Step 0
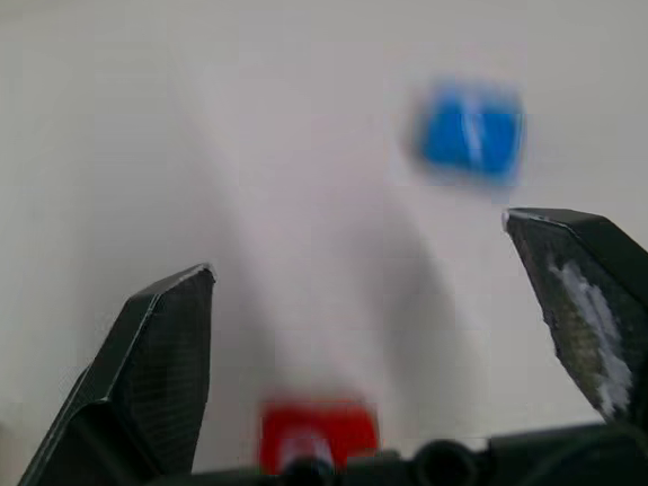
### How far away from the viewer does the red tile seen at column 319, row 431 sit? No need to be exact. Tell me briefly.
107 millimeters, roughly.

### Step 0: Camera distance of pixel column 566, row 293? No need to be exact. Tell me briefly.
About 79 millimeters from the camera.

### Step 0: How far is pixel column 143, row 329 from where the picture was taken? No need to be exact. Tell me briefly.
Maybe 70 millimeters.

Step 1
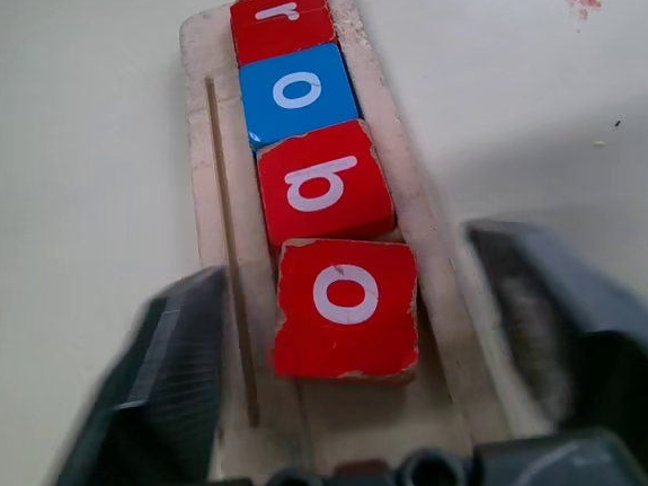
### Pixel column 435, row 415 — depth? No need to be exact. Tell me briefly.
92 millimeters, roughly.

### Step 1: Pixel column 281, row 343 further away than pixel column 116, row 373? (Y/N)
Y

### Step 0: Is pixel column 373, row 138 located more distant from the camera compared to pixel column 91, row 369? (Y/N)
Y

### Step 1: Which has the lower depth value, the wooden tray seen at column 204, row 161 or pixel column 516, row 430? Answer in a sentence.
That's pixel column 516, row 430.

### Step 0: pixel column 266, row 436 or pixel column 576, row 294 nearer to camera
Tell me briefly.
Looks like pixel column 576, row 294.

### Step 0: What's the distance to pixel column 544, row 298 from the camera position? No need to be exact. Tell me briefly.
Looks like 87 millimeters.

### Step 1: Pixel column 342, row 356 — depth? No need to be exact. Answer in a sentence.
It's about 87 millimeters away.

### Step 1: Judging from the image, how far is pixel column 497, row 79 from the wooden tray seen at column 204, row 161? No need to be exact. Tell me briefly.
Approximately 86 millimeters.

